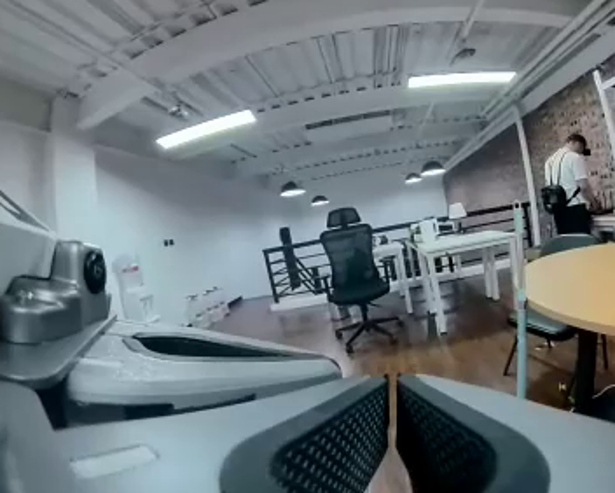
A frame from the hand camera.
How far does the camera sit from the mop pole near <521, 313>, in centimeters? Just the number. 58.3
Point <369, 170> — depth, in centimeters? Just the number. 558.4
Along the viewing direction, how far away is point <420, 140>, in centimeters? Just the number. 484.1
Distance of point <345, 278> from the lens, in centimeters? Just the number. 260.7
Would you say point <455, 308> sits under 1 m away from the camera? nope
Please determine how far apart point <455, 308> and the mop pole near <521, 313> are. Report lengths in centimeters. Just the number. 216.4
